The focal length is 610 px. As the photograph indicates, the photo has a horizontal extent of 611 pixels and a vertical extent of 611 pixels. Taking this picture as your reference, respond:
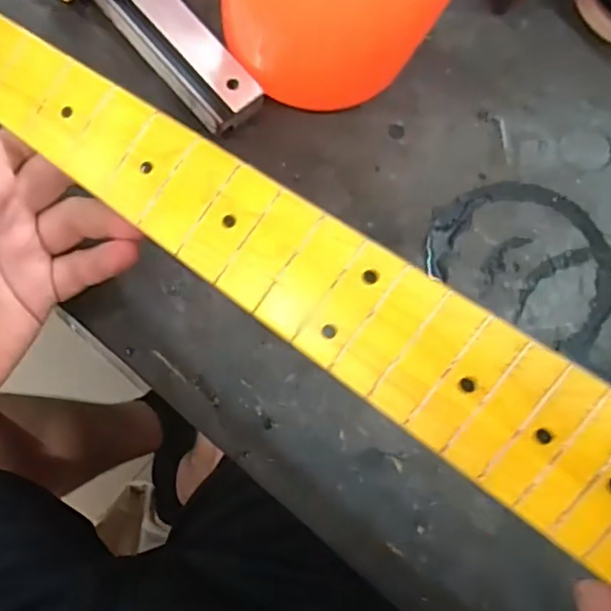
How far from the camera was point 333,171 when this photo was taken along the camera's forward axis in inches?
16.06

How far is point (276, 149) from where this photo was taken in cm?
40.5

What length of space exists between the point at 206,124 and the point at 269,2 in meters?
0.082

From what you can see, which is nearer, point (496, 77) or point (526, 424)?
point (526, 424)

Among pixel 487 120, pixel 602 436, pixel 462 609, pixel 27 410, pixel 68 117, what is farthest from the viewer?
pixel 27 410

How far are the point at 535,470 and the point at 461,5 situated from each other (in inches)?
13.76

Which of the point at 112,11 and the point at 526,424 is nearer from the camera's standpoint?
the point at 526,424

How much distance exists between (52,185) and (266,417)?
178 mm

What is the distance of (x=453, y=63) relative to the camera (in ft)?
1.463

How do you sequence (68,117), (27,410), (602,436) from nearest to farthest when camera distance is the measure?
1. (602,436)
2. (68,117)
3. (27,410)

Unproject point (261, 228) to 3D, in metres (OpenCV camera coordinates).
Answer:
(-0.022, -0.032, 0.261)

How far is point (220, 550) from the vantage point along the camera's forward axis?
514 mm

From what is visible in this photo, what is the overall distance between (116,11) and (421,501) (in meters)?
0.358

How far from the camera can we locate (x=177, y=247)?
26.4 centimetres

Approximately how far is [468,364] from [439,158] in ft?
0.720

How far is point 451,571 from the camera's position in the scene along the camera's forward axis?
1.152ft

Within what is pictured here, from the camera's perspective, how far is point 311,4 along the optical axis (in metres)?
0.336

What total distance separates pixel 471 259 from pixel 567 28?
0.183 metres

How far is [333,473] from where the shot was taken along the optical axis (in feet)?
1.159

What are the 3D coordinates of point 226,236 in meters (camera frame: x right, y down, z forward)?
(-0.037, -0.029, 0.263)

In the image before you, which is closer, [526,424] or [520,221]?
[526,424]

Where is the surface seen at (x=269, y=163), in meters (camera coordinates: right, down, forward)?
(-0.028, -0.090, 0.402)

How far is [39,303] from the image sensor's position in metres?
0.314
